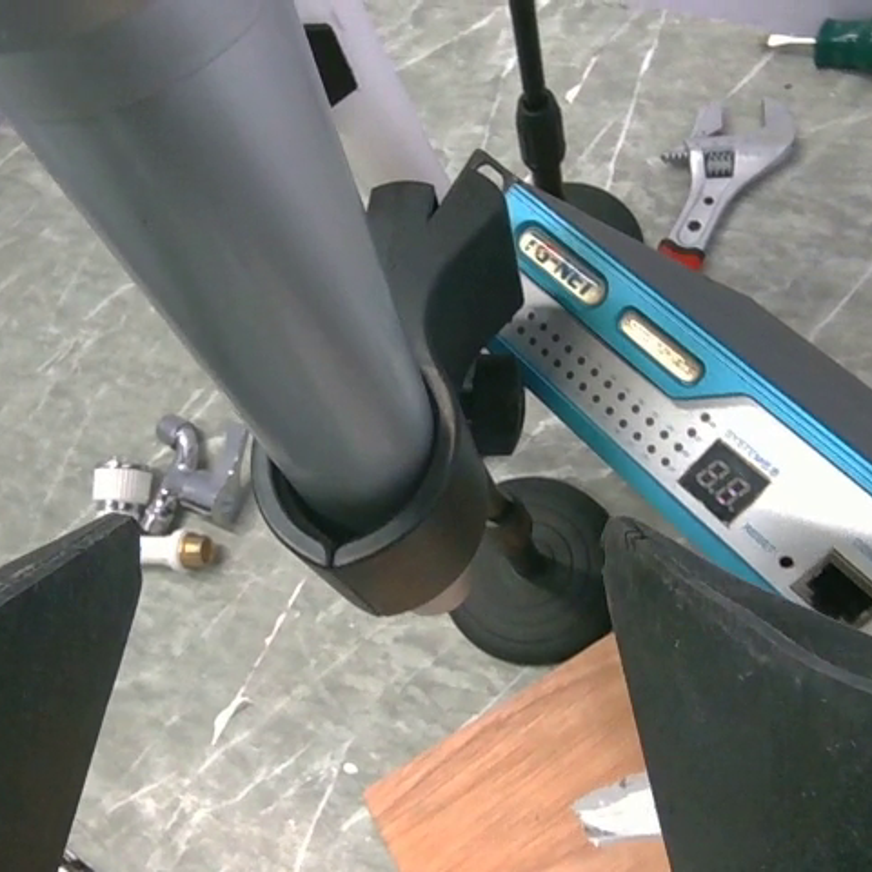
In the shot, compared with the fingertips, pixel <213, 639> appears lower.
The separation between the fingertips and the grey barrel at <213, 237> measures 7 centimetres.
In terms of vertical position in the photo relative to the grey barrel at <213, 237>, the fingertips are further down.
